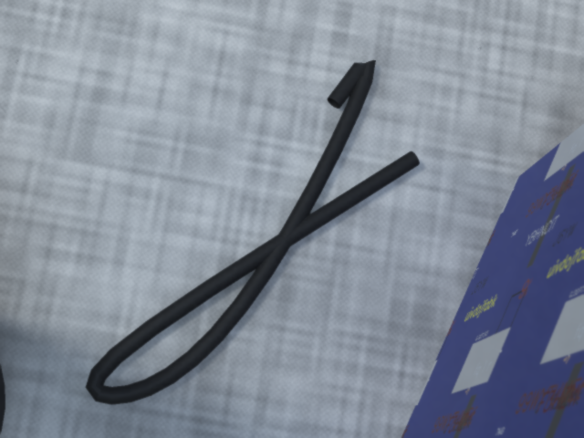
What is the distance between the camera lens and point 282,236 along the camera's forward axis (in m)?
0.43

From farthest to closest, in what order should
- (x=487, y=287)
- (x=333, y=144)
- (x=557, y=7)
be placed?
(x=557, y=7) → (x=333, y=144) → (x=487, y=287)

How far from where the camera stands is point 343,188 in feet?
1.46

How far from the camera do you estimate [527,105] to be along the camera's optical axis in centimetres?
46.4

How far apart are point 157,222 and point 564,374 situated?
19.4 cm

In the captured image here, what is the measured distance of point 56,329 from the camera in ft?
1.36

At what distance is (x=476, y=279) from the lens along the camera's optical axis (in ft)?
1.42

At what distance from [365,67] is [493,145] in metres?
0.06

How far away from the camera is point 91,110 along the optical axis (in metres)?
0.44

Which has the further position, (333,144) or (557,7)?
(557,7)

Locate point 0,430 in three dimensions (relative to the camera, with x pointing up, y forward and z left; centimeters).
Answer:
(-7.3, 39.9, 10.1)

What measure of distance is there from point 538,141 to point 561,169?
2.96 inches

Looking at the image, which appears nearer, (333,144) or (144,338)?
(144,338)

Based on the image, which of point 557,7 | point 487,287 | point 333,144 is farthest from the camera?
point 557,7

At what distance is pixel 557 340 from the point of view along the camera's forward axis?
297mm

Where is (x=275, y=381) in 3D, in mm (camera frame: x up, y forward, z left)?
(-60, 422, 6)

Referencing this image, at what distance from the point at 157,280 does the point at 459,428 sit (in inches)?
5.20

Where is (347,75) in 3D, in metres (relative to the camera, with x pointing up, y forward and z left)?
(0.056, 0.449, -0.022)

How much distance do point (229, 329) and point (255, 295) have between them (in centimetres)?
1.6

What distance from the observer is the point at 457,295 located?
1.444 feet

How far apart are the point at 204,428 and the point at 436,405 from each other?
8.4 centimetres

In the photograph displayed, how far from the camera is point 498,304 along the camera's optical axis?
1.242 ft
